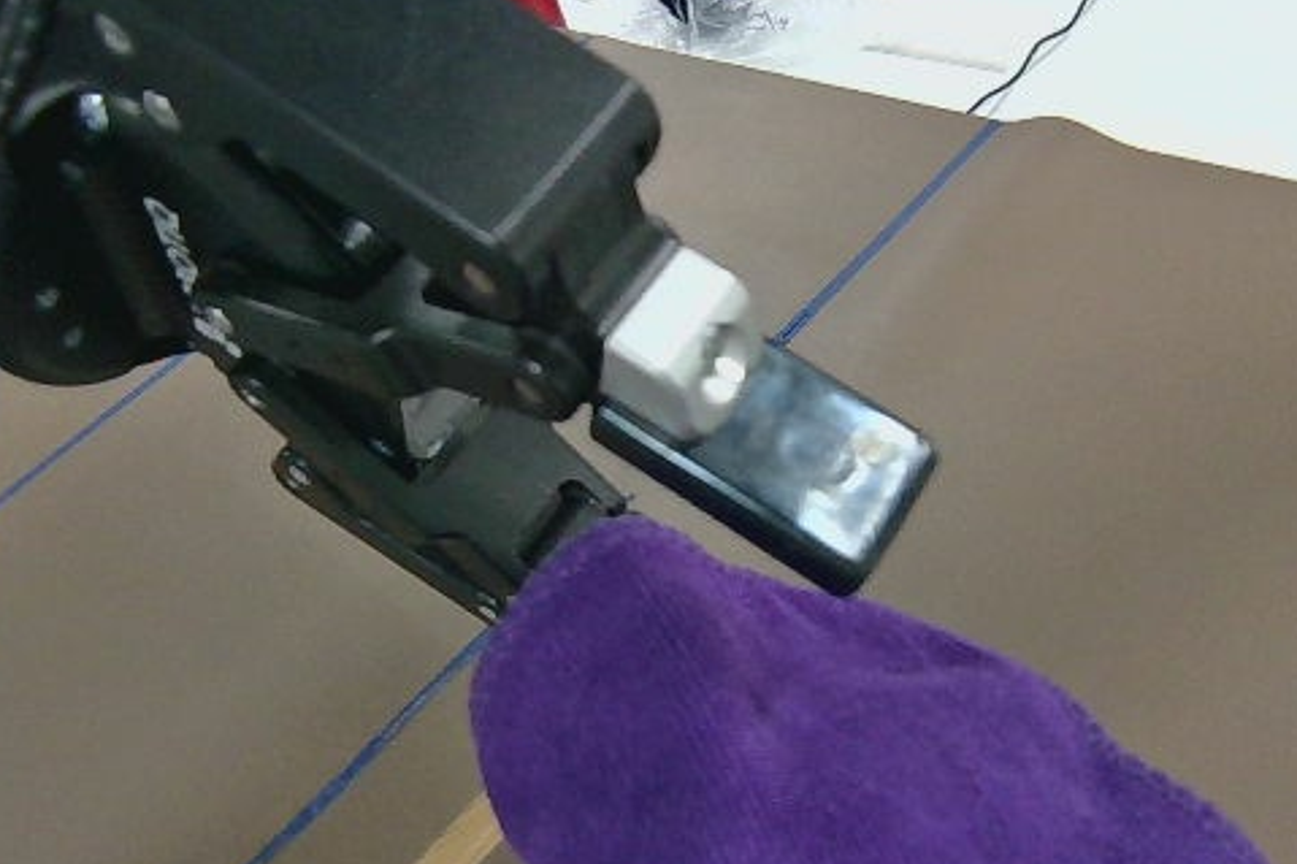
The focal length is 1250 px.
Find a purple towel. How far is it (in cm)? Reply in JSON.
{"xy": [854, 857], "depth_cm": 14.6}
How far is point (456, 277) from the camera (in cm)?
17.3
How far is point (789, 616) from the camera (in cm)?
17.8
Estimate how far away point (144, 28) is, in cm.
17.1
